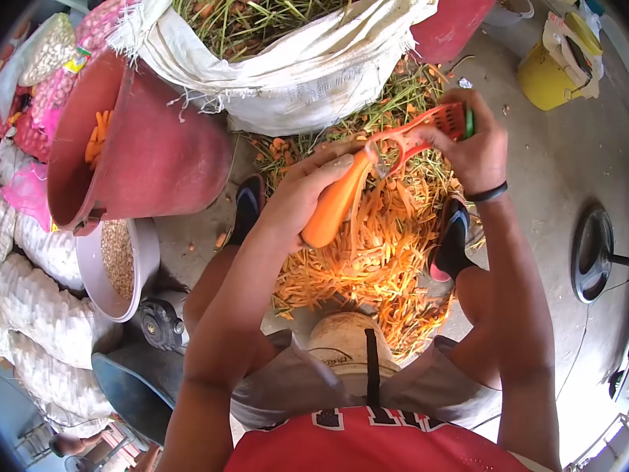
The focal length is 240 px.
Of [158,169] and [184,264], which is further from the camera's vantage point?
[184,264]

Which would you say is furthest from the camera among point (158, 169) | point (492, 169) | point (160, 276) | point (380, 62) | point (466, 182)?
point (160, 276)

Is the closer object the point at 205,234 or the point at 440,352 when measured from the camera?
the point at 440,352

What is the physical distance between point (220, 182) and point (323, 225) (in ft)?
2.063

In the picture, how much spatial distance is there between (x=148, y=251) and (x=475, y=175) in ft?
3.077

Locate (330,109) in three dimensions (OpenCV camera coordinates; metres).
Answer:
(0.031, -0.255, 0.442)

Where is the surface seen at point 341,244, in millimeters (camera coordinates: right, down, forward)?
(64, 20, 564)

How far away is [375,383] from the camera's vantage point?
15.29 inches

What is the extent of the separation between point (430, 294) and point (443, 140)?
25.11 inches

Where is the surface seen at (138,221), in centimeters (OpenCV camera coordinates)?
(-62.1, -5.4, 69.2)

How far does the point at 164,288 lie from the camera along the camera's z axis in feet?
2.551

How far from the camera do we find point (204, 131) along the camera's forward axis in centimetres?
59.3

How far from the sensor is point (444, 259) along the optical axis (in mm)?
663

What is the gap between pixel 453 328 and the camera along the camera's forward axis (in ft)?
2.336

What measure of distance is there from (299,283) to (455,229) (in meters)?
0.500

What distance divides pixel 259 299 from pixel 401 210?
1.470ft

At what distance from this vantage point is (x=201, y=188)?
67.3 cm

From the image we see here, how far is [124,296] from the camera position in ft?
2.657

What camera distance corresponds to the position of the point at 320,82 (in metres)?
0.323

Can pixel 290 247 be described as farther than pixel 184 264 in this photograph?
No

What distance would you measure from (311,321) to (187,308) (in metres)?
0.521

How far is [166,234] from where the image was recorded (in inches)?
32.72

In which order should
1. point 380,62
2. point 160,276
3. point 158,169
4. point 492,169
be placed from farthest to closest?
point 160,276, point 158,169, point 380,62, point 492,169
